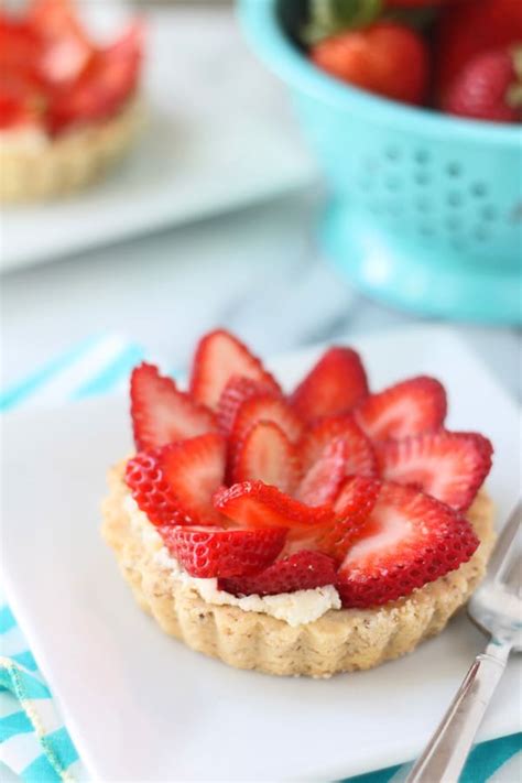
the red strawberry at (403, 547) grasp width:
1.0 inches
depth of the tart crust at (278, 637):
21.3 inches
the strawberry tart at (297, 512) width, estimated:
4.4 inches
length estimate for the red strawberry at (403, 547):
1.6 inches
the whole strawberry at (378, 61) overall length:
1.8 inches
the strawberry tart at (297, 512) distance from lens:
21.4 inches
